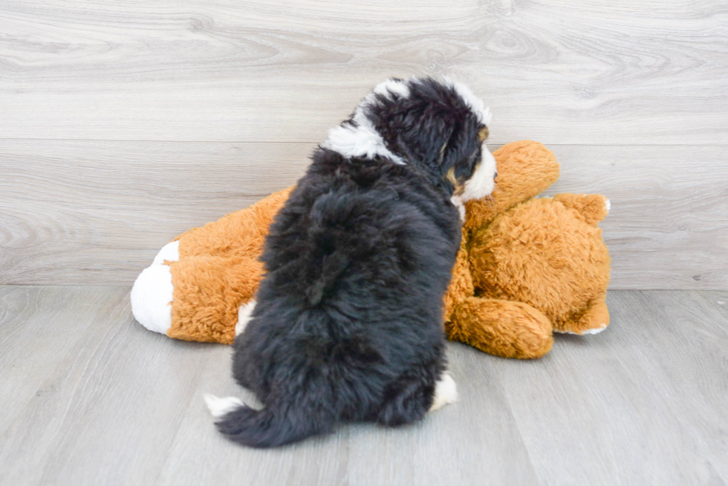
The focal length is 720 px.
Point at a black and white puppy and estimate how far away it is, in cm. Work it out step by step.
Location: (362, 268)
Edges: (282, 444), (446, 81)
Size in the image = sqrt((446 - 282)^2 + (444 - 81)^2) = 398 px
Actual size ≈ 30.5 cm
Depth = focal length * actual size / size in the image = 720 * 30.5 / 398 = 55.2 cm
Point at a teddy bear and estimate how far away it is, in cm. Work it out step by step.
Location: (480, 300)
Edges: (134, 285), (606, 255)
Size in the image = sqrt((606 - 134)^2 + (285 - 255)^2) = 473 px
Actual size ≈ 44.0 cm
Depth = focal length * actual size / size in the image = 720 * 44.0 / 473 = 67.0 cm
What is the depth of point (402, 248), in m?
0.552
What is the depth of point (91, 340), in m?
0.682
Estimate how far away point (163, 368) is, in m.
0.639
